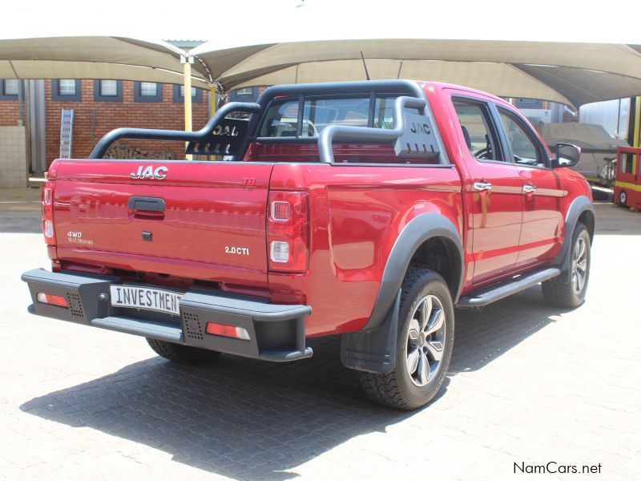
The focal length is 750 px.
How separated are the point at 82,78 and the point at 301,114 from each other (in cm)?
1623

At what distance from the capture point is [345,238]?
3.53 m

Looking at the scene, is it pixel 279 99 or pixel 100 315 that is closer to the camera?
pixel 100 315

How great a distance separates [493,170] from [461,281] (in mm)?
928

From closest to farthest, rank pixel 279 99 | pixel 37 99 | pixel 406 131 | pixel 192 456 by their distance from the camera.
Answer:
1. pixel 192 456
2. pixel 406 131
3. pixel 279 99
4. pixel 37 99

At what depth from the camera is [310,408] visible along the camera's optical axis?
426 centimetres

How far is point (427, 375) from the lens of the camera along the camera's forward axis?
4.25m

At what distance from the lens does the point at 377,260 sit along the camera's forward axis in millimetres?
3707

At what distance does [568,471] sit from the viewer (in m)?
3.44

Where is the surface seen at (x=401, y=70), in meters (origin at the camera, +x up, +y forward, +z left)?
(4.52, 20.11, -2.15)

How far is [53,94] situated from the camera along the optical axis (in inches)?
903

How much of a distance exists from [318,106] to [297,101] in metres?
0.19

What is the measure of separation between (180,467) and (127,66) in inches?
684

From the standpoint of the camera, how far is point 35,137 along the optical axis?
22.9 metres

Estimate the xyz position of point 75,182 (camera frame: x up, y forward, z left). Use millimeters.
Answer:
(311, 4031, 1309)

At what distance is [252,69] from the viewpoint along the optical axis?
1714 cm

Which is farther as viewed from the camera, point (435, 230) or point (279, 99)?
point (279, 99)

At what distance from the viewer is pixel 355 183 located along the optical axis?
3576mm

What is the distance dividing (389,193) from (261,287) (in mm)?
839

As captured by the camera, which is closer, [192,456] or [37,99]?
[192,456]

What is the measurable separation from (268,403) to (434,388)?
96cm

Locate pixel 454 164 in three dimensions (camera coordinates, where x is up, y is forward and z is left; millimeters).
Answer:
(463, 4613, -821)

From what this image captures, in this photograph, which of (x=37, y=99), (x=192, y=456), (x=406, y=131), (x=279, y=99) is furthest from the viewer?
(x=37, y=99)
